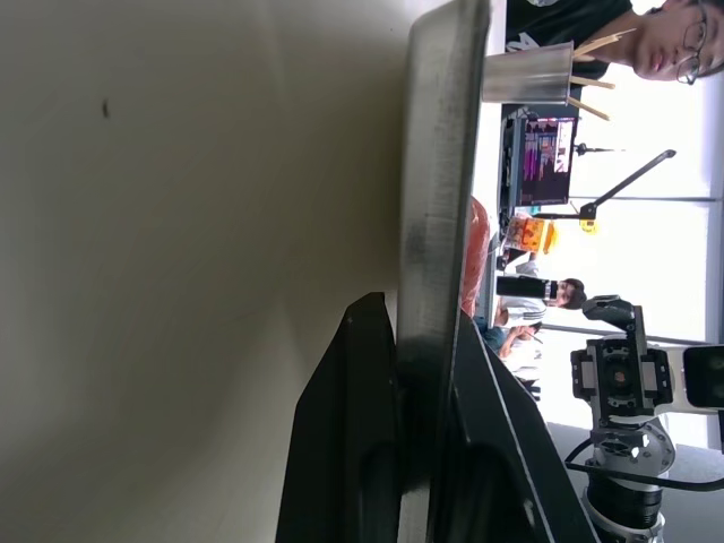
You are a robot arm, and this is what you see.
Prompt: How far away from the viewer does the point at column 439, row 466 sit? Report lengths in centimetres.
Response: Approximately 6.4 centimetres.

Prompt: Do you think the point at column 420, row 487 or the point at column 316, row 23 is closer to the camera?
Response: The point at column 420, row 487.

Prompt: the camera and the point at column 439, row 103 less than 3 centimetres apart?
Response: No.

